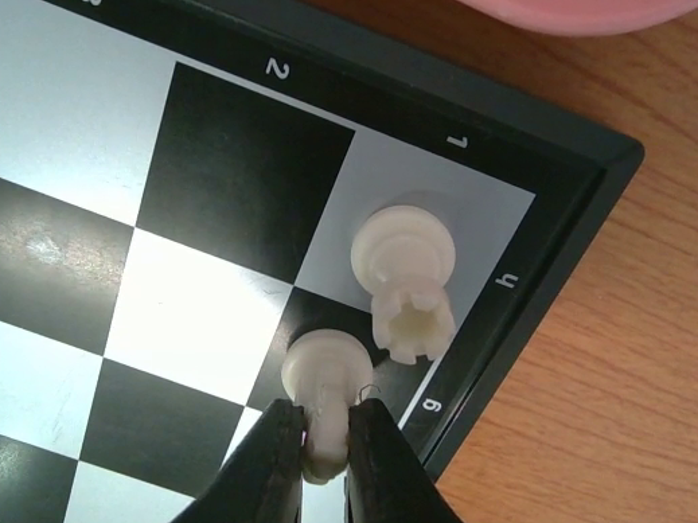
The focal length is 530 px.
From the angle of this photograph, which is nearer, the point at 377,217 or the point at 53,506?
the point at 377,217

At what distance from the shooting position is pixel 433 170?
90 millimetres

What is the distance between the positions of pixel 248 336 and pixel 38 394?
5.1 cm

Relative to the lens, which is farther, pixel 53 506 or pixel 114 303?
pixel 53 506

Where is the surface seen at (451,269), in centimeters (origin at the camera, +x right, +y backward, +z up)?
(1.8, -9.3, -0.1)

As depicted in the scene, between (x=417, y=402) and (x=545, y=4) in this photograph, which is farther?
(x=417, y=402)

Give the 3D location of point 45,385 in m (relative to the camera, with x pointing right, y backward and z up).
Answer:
(-0.067, -0.113, -0.027)

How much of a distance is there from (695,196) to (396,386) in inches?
2.82

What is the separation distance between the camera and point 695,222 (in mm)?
110

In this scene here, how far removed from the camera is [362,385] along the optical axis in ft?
0.335

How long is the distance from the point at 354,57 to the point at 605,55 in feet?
0.160

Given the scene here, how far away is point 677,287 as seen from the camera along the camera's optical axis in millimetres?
117

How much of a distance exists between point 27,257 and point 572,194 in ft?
0.334

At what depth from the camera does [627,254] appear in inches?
4.48

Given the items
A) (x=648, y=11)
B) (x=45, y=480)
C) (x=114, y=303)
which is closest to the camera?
(x=648, y=11)

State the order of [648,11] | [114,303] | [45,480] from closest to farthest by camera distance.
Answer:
1. [648,11]
2. [114,303]
3. [45,480]

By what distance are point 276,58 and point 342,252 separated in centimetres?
3.6

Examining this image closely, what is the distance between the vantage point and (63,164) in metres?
0.091

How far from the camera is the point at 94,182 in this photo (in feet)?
0.304

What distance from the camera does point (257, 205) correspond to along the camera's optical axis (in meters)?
0.094

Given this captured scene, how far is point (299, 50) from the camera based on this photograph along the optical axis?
0.271 feet

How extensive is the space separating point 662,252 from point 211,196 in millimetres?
93

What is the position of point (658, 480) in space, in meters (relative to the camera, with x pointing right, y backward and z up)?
(0.080, -0.141, -0.057)
